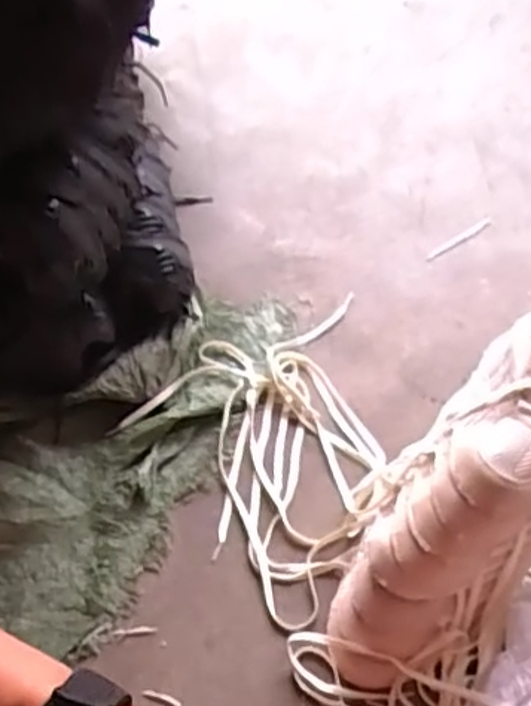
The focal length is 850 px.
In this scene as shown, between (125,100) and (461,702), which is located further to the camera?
(125,100)

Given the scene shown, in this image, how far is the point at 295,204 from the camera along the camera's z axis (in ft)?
3.669

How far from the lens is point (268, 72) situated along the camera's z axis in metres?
1.237

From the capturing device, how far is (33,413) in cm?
93.8

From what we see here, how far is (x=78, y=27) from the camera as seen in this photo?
27.47 inches

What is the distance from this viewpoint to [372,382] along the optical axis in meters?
0.999

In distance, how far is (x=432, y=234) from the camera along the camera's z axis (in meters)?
1.113

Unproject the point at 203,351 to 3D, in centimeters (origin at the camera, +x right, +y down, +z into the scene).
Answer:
(-7.2, 0.0, 99.2)

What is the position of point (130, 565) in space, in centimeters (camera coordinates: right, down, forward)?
(-14.3, 22.3, 87.3)

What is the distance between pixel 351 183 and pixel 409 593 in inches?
22.87

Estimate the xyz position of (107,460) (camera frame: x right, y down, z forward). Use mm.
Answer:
(-175, 119, 935)

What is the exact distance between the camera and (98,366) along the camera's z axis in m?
0.949

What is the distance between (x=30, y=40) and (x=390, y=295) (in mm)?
534

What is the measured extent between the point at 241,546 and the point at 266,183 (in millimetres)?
480

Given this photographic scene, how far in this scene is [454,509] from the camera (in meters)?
0.734

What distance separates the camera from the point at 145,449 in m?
0.938

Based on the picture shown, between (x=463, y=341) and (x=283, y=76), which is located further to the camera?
(x=283, y=76)

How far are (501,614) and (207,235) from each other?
591 millimetres

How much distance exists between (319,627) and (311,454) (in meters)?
0.205

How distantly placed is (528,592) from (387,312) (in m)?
0.385

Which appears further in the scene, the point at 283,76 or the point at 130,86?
the point at 283,76

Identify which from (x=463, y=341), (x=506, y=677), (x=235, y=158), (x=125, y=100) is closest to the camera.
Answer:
(x=506, y=677)

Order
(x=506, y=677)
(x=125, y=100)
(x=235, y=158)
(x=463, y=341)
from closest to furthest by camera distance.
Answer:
(x=506, y=677) → (x=125, y=100) → (x=463, y=341) → (x=235, y=158)
